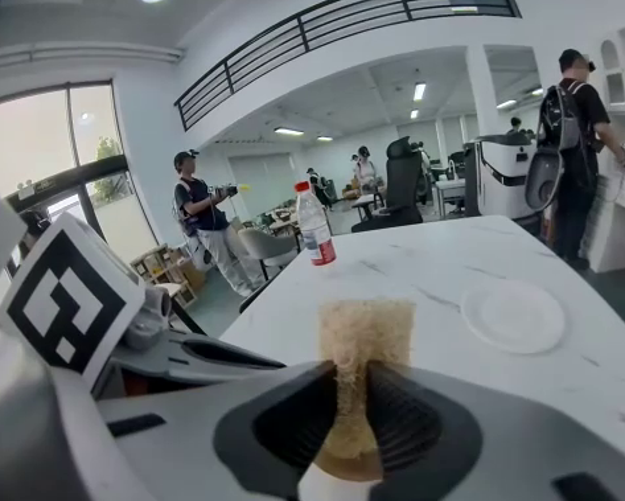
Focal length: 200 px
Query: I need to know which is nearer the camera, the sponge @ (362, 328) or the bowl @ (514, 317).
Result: The sponge @ (362, 328) and the bowl @ (514, 317) differ in depth, and the closer of them is the sponge.
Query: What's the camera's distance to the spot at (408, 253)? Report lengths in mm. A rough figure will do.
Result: From the viewpoint of this photo, the spot at (408, 253) is 455mm away.
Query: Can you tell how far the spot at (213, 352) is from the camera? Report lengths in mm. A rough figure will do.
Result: The camera is separated from the spot at (213, 352) by 135mm.
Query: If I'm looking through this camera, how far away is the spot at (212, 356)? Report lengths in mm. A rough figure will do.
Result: From the viewpoint of this photo, the spot at (212, 356) is 133mm away.
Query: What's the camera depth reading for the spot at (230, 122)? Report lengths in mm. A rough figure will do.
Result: The spot at (230, 122) has a depth from the camera of 3188mm.
